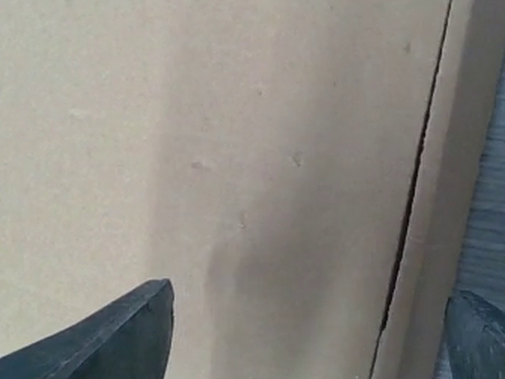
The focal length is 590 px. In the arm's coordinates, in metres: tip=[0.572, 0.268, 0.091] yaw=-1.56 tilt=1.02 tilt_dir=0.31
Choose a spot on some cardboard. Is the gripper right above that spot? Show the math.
Cardboard: at (206, 78)
Spot straight below the gripper: (311, 298)
Gap right in the image ~ -0.032 m
Gap up in the image ~ 0.061 m
Image right, in the arm's axes = (cos(yaw), sin(yaw)) = (cos(-1.56), sin(-1.56)) = (0.011, -1.000)
Image up, in the arm's axes = (-sin(yaw), cos(yaw)) = (1.000, 0.011)
Move = gap right * image right + gap up * image up = -0.032 * (0.011, -1.000) + 0.061 * (1.000, 0.011) = (0.061, 0.033) m
New position = tip + move = (0.572, 0.268) + (0.061, 0.033) = (0.633, 0.301) m
Length of the move = sqrt(0.061**2 + 0.033**2) = 0.069 m
Lined up (within 0.02 m)? 0.069 >= 0.02, so no
